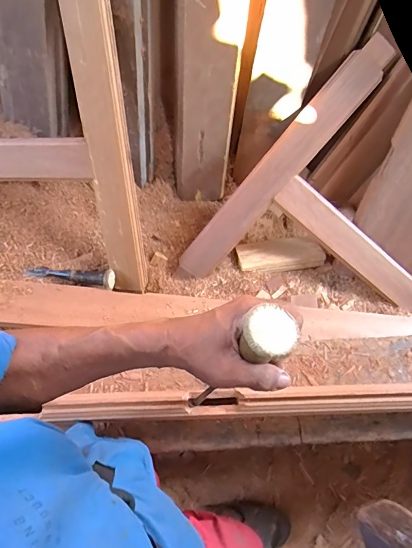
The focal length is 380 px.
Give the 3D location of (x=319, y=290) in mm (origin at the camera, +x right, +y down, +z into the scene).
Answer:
(304, 43, 1004)

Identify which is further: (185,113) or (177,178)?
(177,178)

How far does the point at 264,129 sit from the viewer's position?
92.2 centimetres

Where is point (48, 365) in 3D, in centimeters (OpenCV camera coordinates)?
(-14.5, 8.5, 34.6)

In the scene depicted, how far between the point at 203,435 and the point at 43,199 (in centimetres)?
65.6

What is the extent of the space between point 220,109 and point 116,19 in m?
0.274

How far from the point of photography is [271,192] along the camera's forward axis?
2.939 ft

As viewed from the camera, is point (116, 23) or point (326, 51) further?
point (326, 51)

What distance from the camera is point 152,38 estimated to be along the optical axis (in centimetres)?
74.6

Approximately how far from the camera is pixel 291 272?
102.3 cm

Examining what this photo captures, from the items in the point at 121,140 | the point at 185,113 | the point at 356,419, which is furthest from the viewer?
the point at 185,113

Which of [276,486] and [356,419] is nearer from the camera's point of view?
[356,419]

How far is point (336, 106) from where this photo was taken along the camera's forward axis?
823mm

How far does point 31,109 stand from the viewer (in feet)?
2.702

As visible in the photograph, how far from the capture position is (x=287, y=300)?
3.143 feet

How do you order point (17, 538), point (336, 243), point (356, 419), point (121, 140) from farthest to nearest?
point (336, 243)
point (121, 140)
point (356, 419)
point (17, 538)

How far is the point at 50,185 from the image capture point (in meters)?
0.901

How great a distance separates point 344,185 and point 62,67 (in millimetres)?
756

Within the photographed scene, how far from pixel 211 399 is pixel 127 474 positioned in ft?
0.523

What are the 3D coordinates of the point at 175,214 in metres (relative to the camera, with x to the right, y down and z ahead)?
(-0.083, -0.161, 1.012)

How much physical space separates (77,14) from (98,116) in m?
0.168

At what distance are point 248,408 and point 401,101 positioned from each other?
2.526 feet

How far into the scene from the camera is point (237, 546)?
2.107 ft
